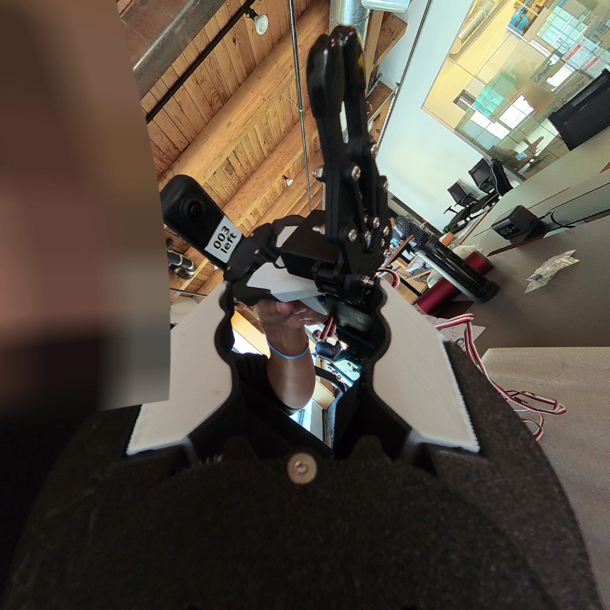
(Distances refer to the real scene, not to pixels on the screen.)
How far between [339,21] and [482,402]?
3.34m

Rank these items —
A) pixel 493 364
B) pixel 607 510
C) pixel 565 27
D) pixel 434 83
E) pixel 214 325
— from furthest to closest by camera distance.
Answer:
pixel 434 83 → pixel 565 27 → pixel 493 364 → pixel 607 510 → pixel 214 325

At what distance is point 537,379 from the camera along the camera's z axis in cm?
30.8

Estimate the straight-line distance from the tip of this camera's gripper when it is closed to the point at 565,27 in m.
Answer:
4.95

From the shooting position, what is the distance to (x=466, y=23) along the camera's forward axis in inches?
131.36

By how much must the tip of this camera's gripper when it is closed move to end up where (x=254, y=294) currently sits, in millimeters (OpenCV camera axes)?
(-39, 6, 54)

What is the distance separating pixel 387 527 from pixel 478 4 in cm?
526.0

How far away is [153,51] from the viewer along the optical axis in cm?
150.3

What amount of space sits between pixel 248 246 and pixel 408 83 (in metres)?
5.91

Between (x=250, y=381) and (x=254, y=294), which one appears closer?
(x=254, y=294)

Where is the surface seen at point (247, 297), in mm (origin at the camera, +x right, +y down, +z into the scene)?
(-48, -6, 213)

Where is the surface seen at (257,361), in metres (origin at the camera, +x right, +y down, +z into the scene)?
(-0.087, 0.103, 0.471)

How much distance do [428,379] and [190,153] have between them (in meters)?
3.17

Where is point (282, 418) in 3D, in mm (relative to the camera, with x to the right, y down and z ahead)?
(-35, 178, 402)

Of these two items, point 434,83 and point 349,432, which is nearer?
point 349,432

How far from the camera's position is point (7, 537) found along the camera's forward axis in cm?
16.1

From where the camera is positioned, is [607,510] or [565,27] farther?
[565,27]

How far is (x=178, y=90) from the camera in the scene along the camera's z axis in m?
2.13

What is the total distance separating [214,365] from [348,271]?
0.07 meters

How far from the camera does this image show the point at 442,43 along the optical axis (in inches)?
143.43

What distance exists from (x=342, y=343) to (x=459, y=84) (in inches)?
220.90

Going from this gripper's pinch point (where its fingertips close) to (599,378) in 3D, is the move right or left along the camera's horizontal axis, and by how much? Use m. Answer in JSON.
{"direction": "right", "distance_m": 0.290}

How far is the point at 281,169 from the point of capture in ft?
12.32

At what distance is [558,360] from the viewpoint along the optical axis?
30.3cm

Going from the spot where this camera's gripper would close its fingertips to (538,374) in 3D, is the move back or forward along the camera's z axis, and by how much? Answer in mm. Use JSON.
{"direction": "forward", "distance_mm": 159}

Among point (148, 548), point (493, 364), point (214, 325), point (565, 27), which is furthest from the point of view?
point (565, 27)

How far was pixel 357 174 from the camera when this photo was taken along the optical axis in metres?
0.10
